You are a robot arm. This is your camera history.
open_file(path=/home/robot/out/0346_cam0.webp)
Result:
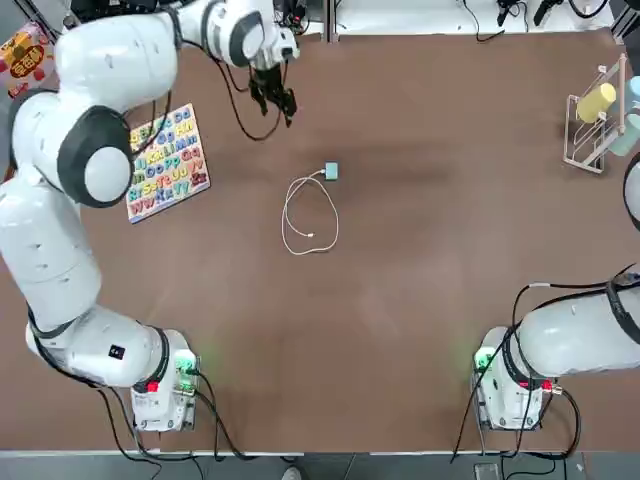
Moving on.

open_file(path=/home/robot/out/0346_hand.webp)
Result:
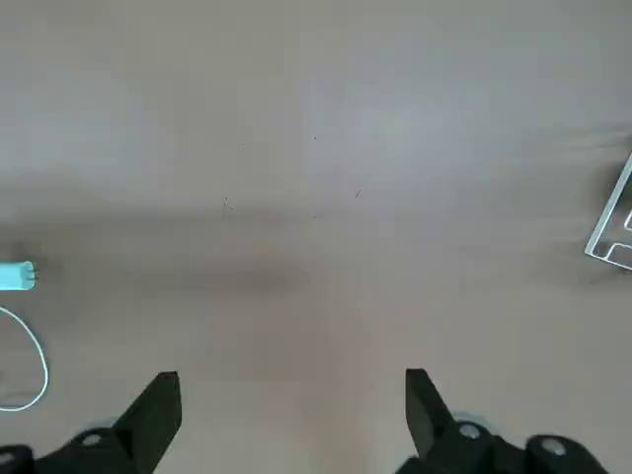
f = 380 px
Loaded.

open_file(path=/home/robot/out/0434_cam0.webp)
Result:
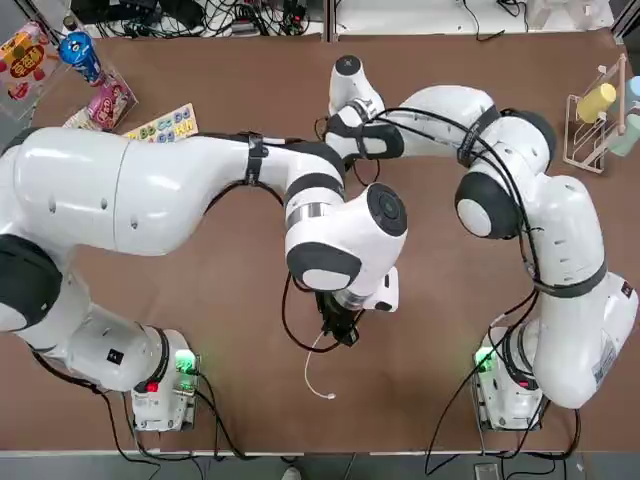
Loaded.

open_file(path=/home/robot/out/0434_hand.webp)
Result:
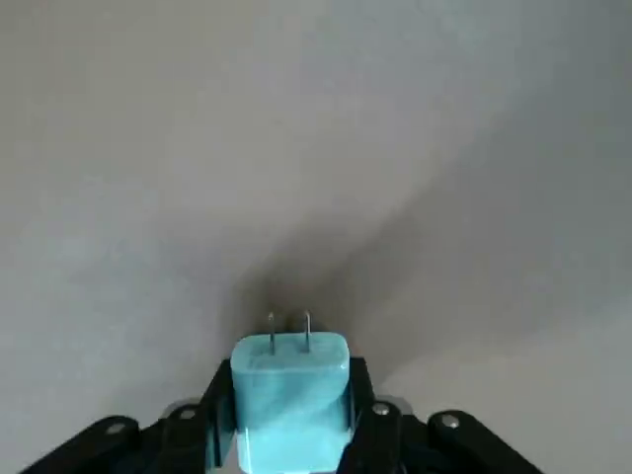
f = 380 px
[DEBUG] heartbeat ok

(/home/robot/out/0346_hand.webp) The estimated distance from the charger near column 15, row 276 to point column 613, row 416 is 0.95 m.
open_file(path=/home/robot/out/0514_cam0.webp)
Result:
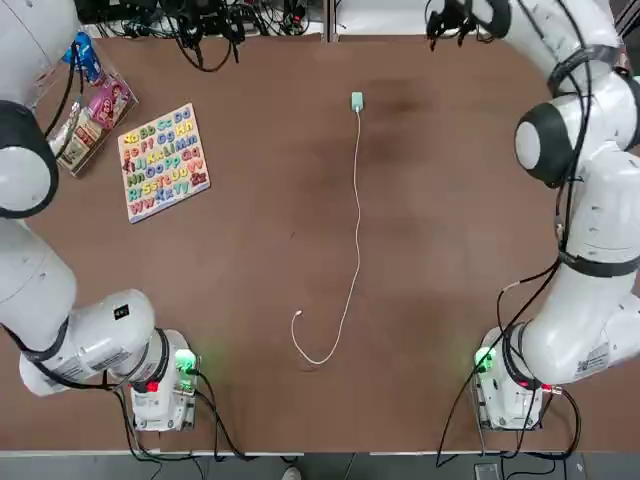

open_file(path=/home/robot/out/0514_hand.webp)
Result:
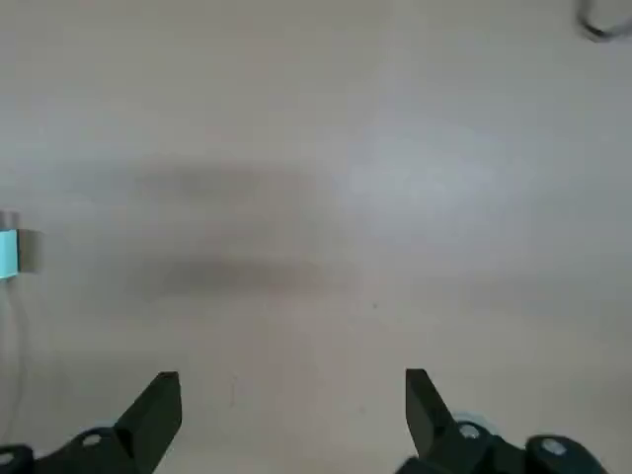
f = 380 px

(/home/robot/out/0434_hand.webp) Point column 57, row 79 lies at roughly 0.14 m from the camera.
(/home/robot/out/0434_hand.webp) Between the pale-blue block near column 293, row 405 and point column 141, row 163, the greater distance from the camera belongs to point column 141, row 163.
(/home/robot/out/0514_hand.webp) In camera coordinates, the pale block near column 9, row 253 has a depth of 0.34 m.
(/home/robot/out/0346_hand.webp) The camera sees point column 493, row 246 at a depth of 0.56 m.
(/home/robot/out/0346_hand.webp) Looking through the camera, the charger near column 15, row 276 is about 0.56 m away.
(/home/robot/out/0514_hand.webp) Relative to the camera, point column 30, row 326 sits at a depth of 0.37 m.
